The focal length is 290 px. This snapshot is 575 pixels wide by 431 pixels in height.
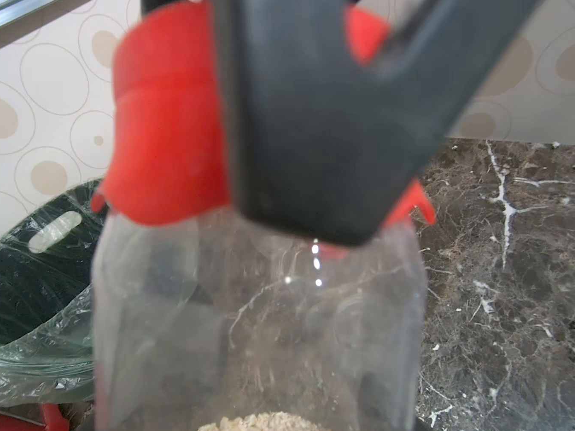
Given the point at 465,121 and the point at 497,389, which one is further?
the point at 465,121

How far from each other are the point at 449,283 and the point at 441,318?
0.051 meters

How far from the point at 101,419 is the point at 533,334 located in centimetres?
43.2

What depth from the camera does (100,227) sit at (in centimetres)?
34.1

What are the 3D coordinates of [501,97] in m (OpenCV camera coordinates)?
(0.390, -0.202, 0.597)

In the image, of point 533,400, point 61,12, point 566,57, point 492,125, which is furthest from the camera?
point 492,125

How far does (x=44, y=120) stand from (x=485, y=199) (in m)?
0.741

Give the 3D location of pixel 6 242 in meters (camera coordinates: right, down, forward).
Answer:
(-0.310, 0.027, 0.275)

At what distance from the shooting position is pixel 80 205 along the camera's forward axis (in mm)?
322

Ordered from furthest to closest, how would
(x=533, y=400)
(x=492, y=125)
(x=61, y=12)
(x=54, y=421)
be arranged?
1. (x=492, y=125)
2. (x=61, y=12)
3. (x=54, y=421)
4. (x=533, y=400)

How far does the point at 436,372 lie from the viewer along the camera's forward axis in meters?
0.341

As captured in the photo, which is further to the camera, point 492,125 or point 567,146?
point 492,125

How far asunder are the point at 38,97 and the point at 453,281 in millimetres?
696

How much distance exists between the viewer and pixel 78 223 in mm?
330

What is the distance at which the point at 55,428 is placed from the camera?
0.341 meters

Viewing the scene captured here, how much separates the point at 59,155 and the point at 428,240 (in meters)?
0.645

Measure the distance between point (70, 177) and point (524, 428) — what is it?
72.3 centimetres

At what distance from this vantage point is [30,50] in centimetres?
42.2

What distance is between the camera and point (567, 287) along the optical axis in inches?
14.96

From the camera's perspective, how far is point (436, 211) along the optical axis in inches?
19.62

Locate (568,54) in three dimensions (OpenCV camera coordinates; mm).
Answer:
(434, -234, 522)

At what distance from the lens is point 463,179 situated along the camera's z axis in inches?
20.89

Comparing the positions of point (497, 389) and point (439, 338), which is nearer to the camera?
point (497, 389)
